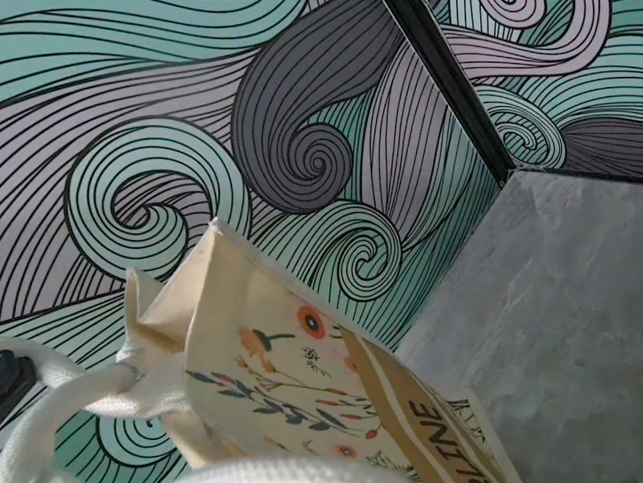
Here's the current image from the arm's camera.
Query: In three-dimensional space, how far apart are point (30,32) and point (459,1)? Give it in mm.
Result: around 437 mm
Query: Tell me how far it is between point (523,212) and point (432,251). Give it in mm.
Result: around 155 mm
Query: From the camera, how far is point (30,32)? Give it in mm.
Result: around 500 mm
Query: What's the depth to point (459,1)? Give it in mm.
Result: around 590 mm
Query: Give me the depth of point (523,212). Give it in mm.
Result: around 659 mm
